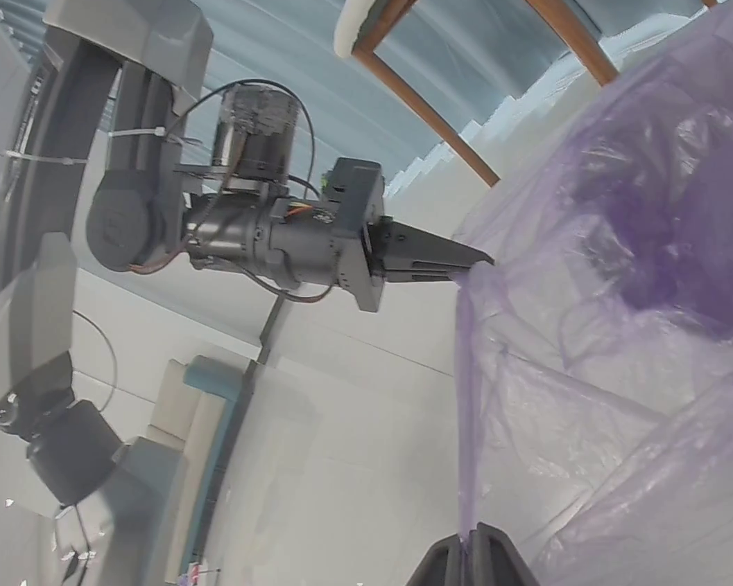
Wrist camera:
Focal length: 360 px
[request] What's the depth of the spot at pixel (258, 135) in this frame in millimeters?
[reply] ~236 mm
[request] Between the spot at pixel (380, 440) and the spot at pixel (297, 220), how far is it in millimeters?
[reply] ~621 mm
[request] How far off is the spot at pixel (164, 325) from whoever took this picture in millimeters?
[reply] ~3184 mm
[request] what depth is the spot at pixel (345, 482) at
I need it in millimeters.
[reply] ~803 mm
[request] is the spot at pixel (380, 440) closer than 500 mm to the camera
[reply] no
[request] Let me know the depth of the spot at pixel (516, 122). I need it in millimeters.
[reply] ~872 mm
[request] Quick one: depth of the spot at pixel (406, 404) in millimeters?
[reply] ~703 mm
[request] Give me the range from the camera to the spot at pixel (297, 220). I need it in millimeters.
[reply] ~234 mm
